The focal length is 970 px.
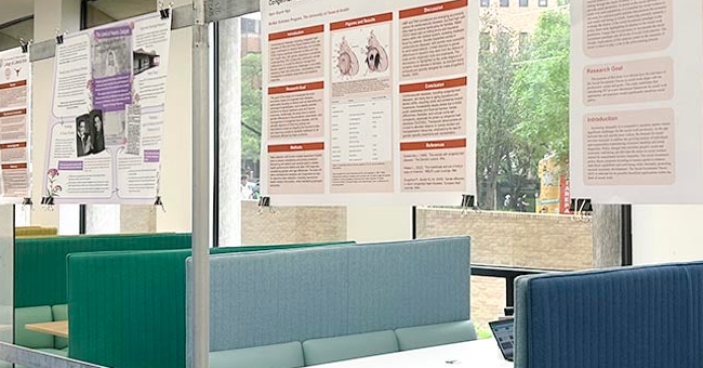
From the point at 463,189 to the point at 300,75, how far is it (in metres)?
0.56

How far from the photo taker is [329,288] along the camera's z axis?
502 centimetres

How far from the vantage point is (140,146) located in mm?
2804

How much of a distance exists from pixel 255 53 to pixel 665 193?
714cm

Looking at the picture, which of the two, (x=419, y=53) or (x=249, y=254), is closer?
(x=419, y=53)

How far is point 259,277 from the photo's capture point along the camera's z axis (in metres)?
4.71

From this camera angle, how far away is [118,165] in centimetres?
290

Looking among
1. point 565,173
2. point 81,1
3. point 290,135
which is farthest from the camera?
point 81,1

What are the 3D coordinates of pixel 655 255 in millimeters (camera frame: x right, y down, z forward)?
(1658, 393, 5160)

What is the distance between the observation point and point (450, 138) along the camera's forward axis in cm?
194

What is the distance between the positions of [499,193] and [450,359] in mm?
2195

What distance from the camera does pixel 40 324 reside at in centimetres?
584

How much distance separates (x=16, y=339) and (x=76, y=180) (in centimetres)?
361

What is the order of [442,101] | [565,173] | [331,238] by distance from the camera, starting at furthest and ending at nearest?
[331,238]
[565,173]
[442,101]

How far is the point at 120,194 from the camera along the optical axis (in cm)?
291

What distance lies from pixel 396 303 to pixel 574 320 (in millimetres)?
2319

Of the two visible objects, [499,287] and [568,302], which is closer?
[568,302]

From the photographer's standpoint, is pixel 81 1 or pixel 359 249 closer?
pixel 359 249

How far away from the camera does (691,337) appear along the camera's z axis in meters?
3.57

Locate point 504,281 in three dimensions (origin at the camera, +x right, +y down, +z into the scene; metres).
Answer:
(0.98, 0.63, 6.15)

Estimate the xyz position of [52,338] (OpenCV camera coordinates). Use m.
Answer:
(-1.89, 0.98, 6.38)

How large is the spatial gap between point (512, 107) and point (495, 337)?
8.08 ft

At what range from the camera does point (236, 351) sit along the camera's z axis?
4580 millimetres
